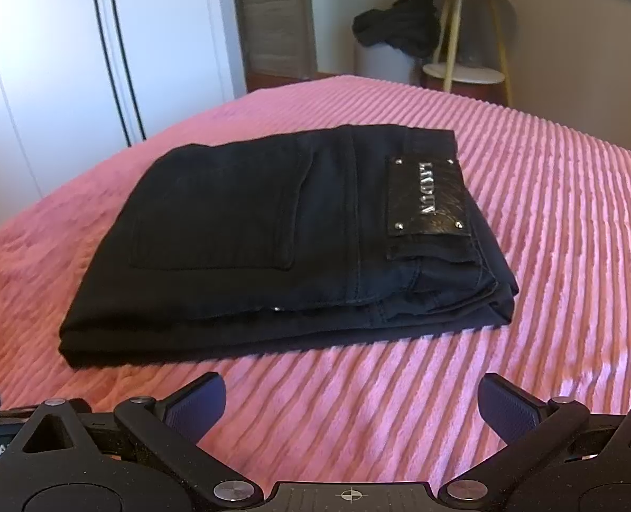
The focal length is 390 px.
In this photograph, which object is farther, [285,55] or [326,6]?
[285,55]

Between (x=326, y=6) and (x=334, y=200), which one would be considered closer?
(x=334, y=200)

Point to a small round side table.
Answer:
[453, 32]

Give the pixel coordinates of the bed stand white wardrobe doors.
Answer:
(32, 64)

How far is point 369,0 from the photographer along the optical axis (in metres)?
2.06

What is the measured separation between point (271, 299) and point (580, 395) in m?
0.20

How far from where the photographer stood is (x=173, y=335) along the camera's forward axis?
0.25 metres

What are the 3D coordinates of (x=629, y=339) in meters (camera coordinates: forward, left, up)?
(0.212, -0.223, -0.056)

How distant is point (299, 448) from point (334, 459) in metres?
0.02

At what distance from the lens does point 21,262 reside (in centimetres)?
38.2

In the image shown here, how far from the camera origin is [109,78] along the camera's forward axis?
1156 mm

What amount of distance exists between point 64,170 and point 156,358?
1.28 meters

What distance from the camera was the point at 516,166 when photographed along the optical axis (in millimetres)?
405

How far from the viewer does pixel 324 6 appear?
92.14 inches

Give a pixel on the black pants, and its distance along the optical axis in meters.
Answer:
(286, 233), 0.280 meters

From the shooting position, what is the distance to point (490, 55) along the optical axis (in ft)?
5.42

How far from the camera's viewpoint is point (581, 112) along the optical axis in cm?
146.7

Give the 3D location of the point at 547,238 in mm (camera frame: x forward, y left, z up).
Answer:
(306, -203, 18)

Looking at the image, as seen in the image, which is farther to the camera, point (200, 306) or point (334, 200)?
point (334, 200)

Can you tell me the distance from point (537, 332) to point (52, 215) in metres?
0.57
